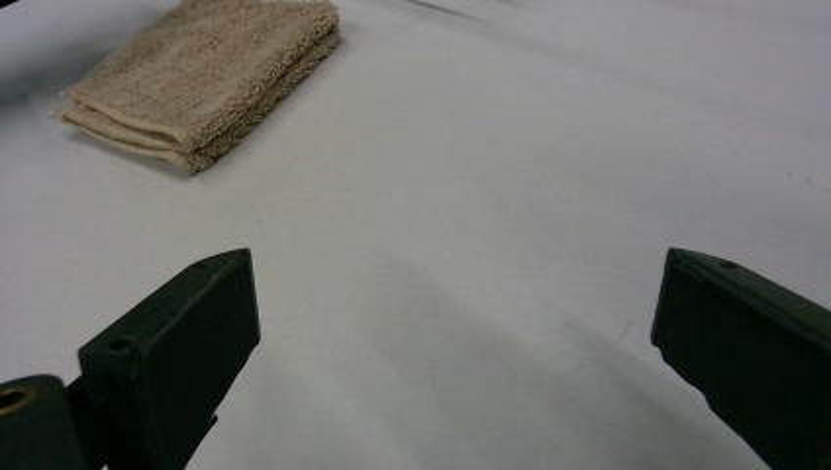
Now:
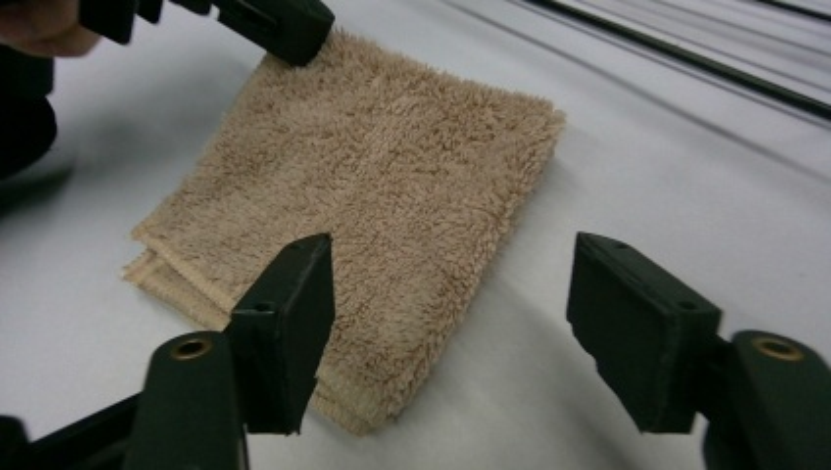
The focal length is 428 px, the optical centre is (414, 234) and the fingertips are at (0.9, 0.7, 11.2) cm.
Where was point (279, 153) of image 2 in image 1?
[168, 43]
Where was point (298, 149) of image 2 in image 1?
[180, 41]
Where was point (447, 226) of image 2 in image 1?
[258, 65]
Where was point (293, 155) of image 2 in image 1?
[176, 44]
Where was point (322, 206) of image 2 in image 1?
[188, 68]
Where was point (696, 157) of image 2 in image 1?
[419, 21]
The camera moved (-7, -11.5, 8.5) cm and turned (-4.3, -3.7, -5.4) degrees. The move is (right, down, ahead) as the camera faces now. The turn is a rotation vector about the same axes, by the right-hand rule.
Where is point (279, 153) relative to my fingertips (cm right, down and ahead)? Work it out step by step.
Match in image 1: (168, 43)
Lens distortion: small
Without the rotation = (168, 43) rotated by (4.3, 3.7, 5.4) degrees = (215, -11)
Parallax in y = -11 - 153 = -164 px
Pixels from centre = -11 - 234 = -245 px
Depth = (focal length * move down - pixels from centre * move ahead) / parallax = (428 * (-11.5) - (-245) * 8.5) / (-164) = (-4922 - (-2082.5)) / (-164) = -2839.5 / (-164) = 17.3 cm
Right of the camera = (x - centre x) * depth / focal length = (279 - 414) * 17.3 / 428 = -5.5 cm
Down from the camera = (y - centre y) * depth / focal length = (153 - 234) * 17.3 / 428 = -3.3 cm
Offset = (right, down, depth) - fingertips = (-5.5, -3.3, 17.3) - (0.9, 0.7, 11.2) = (-6.4, -4.0, 6.1) cm
Is that point where the fingertips would close? no
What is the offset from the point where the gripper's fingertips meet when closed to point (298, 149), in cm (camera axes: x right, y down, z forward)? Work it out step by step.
Match in image 1: (180, 41)
Lens distortion: small
Without the rotation = (180, 41) rotated by (4.3, 3.7, 5.4) degrees = (227, -13)
Parallax in y = -13 - 149 = -162 px
Pixels from centre = -13 - 234 = -247 px
Depth = (focal length * move down - pixels from centre * move ahead) / parallax = (428 * (-11.5) - (-247) * 8.5) / (-162) = (-4922 - (-2099.5)) / (-162) = -2822.5 / (-162) = 17.4 cm
Right of the camera = (x - centre x) * depth / focal length = (298 - 414) * 17.4 / 428 = -4.7 cm
Down from the camera = (y - centre y) * depth / focal length = (149 - 234) * 17.4 / 428 = -3.5 cm
Offset = (right, down, depth) - fingertips = (-4.7, -3.5, 17.4) - (0.9, 0.7, 11.2) = (-5.6, -4.2, 6.2) cm
Is that point where the fingertips would close? no
